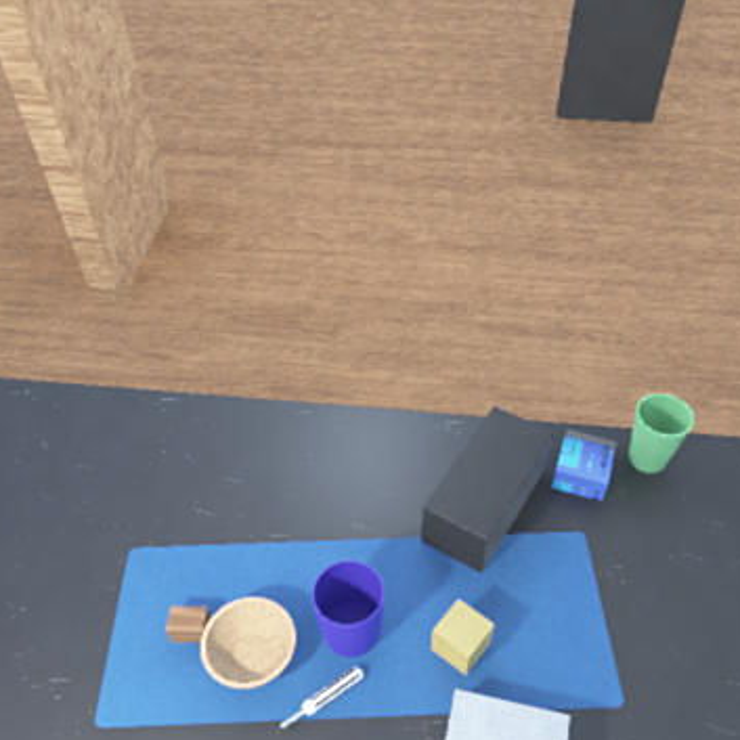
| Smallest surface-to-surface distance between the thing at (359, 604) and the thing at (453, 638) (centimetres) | 6.0 |
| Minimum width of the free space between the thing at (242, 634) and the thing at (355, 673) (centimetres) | 4.3 |
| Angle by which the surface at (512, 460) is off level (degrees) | 0 |
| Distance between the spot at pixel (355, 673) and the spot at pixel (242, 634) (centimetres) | 14.7 |
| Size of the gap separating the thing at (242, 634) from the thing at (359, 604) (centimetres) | 2.9 |
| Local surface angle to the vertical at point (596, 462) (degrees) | 90 |
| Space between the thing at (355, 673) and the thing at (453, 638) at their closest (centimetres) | 8.7 |
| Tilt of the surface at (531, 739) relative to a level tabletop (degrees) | 0 |
